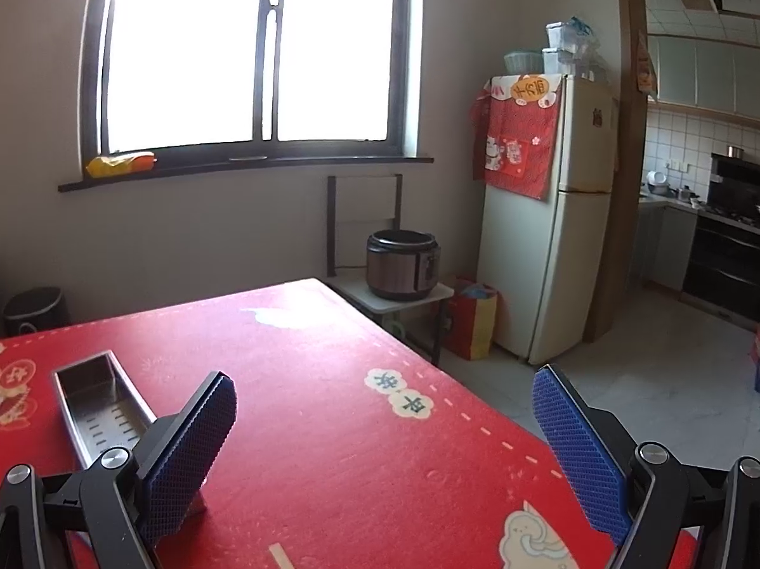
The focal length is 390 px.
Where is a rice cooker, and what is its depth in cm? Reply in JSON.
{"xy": [403, 260], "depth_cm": 137.9}
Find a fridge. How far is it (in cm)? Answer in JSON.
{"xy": [540, 252], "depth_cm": 165.4}
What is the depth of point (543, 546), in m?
0.250
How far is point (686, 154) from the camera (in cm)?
267.5
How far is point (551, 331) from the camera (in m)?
1.767
